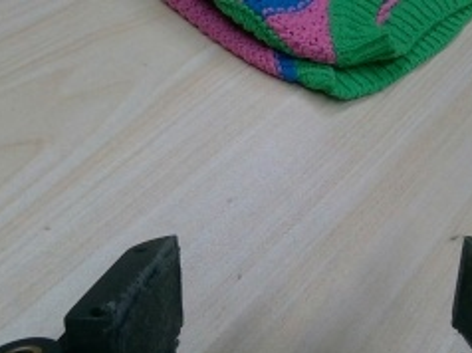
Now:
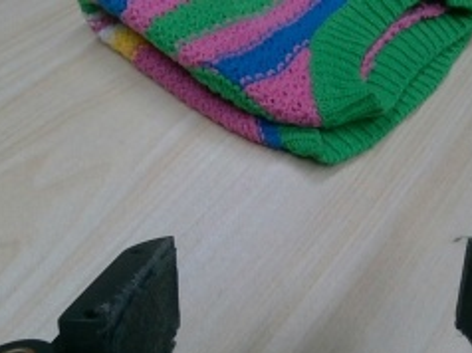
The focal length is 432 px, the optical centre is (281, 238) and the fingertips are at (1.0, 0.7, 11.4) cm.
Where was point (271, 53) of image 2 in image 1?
out of view
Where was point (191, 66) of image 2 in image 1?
out of view
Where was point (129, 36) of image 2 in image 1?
out of view
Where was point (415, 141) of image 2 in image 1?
[423, 89]
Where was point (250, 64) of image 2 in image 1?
out of view
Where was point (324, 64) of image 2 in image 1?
[342, 7]
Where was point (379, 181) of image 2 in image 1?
[387, 120]
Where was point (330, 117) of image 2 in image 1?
[344, 55]
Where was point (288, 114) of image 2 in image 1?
[305, 47]
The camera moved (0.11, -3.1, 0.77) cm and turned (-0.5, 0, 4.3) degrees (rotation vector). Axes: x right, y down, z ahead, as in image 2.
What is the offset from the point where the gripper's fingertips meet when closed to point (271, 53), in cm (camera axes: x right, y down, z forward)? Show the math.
Same point in image 1: out of view, so can't triangulate
Depth: about 17.2 cm
Right of the camera = (x - centre x) * depth / focal length = (271 - 281) * 17.2 / 432 = -0.4 cm
Down from the camera = (y - centre y) * depth / focal length = (53 - 238) * 17.2 / 432 = -7.4 cm
Offset = (right, down, depth) - fingertips = (-0.4, -7.4, 17.2) - (1.0, 0.7, 11.4) = (-1.4, -8.1, 5.8) cm
Between the fingers? no
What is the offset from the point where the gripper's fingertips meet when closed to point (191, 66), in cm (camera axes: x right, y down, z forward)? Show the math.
Same point in image 1: out of view, so can't triangulate
Depth: about 16.2 cm
Right of the camera = (x - centre x) * depth / focal length = (191 - 281) * 16.2 / 432 = -3.4 cm
Down from the camera = (y - centre y) * depth / focal length = (66 - 238) * 16.2 / 432 = -6.5 cm
Offset = (right, down, depth) - fingertips = (-3.4, -6.5, 16.2) - (1.0, 0.7, 11.4) = (-4.4, -7.2, 4.8) cm
Between the fingers? no
